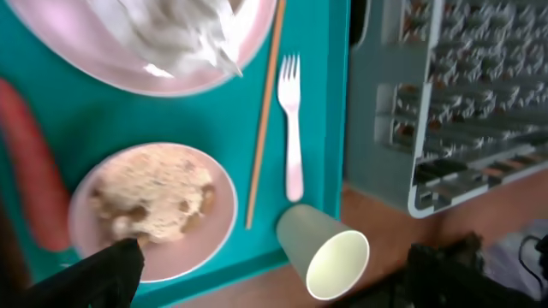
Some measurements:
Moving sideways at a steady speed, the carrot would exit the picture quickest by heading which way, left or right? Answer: Left
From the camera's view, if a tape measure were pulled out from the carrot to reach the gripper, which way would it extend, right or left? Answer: Right
